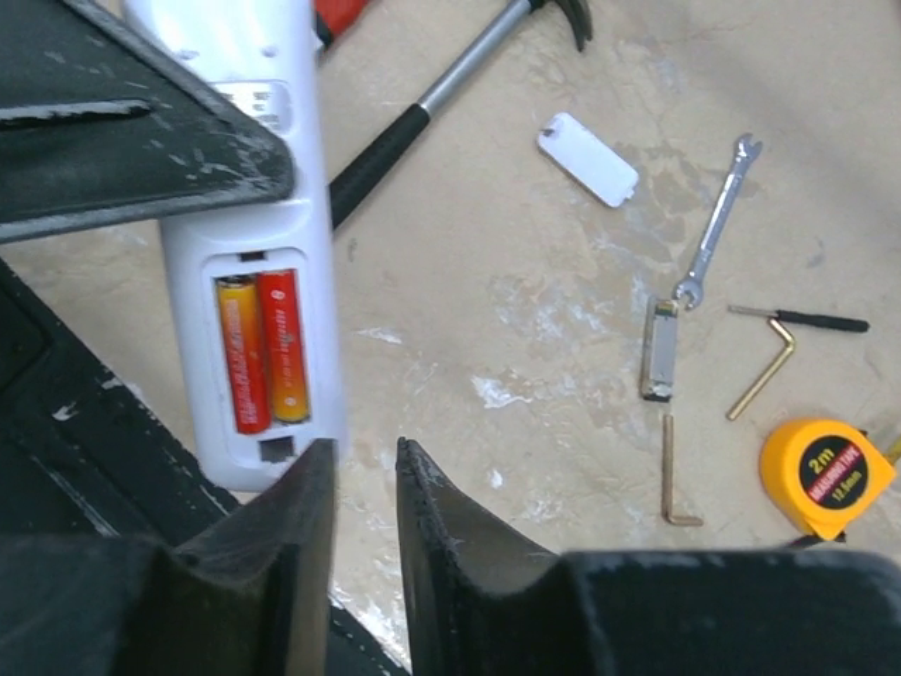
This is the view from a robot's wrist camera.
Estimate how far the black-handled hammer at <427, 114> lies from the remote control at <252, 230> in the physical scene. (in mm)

210

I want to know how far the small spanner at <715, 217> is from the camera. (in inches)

13.7

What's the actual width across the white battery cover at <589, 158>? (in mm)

27

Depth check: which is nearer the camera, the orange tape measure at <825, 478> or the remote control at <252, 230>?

remote control

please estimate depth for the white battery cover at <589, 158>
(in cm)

34.6

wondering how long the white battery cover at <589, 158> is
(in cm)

6.3

